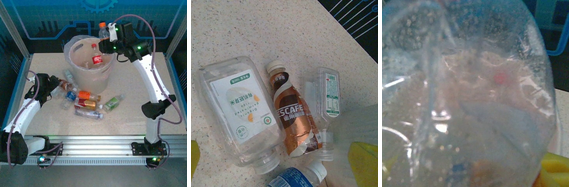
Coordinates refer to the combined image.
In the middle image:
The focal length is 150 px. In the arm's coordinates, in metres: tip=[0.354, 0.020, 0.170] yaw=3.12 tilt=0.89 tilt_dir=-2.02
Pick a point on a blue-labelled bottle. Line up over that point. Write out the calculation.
Blue-labelled bottle: pixel (296, 179)
Going straight down, the gripper lands at: (233, 145)
Gap right in the picture ≈ 0.089 m
Gap up in the picture ≈ -0.045 m
Picture right, in the arm's axes = (cos(yaw), sin(yaw)) = (cos(3.12), sin(3.12)) = (-1.000, 0.022)
Picture up, in the arm's axes = (-sin(yaw), cos(yaw)) = (-0.022, -1.000)
Move = gap right × picture right + gap up × picture up = 0.089 × (-1.000, 0.022) + (-0.045) × (-0.022, -1.000) = (-0.088, 0.047) m
Target = tip + move = (0.354, 0.020) + (-0.088, 0.047) = (0.266, 0.067) m
Distance to move = √((-0.088)² + 0.047²) = 0.100 m
Lined up to begin with (within 0.02 m)? 0.100 ≥ 0.02, so no
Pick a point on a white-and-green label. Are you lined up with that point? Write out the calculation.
White-and-green label: pixel (240, 117)
Going straight down, the gripper lands at: (233, 145)
Gap right in the picture ≈ 0.005 m
Gap up in the picture ≈ 0.034 m
Picture right, in the arm's axes = (cos(yaw), sin(yaw)) = (cos(3.12), sin(3.12)) = (-1.000, 0.022)
Picture up, in the arm's axes = (-sin(yaw), cos(yaw)) = (-0.022, -1.000)
Move = gap right × picture right + gap up × picture up = 0.005 × (-1.000, 0.022) + 0.034 × (-0.022, -1.000) = (-0.006, -0.034) m
Target = tip + move = (0.354, 0.020) + (-0.006, -0.034) = (0.348, -0.014) m
Distance to move = √((-0.006)² + (-0.034)²) = 0.035 m
Lined up (within 0.02 m)? 0.035 ≥ 0.02, so no
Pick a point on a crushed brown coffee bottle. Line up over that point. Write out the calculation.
Crushed brown coffee bottle: pixel (292, 118)
Going straight down, the gripper lands at: (233, 145)
Gap right in the picture ≈ 0.083 m
Gap up in the picture ≈ 0.038 m
Picture right, in the arm's axes = (cos(yaw), sin(yaw)) = (cos(3.12), sin(3.12)) = (-1.000, 0.022)
Picture up, in the arm's axes = (-sin(yaw), cos(yaw)) = (-0.022, -1.000)
Move = gap right × picture right + gap up × picture up = 0.083 × (-1.000, 0.022) + 0.038 × (-0.022, -1.000) = (-0.084, -0.036) m
Target = tip + move = (0.354, 0.020) + (-0.084, -0.036) = (0.270, -0.016) m
Distance to move = √((-0.084)² + (-0.036)²) = 0.091 m
Lined up to begin with (within 0.02 m)? 0.091 ≥ 0.02, so no
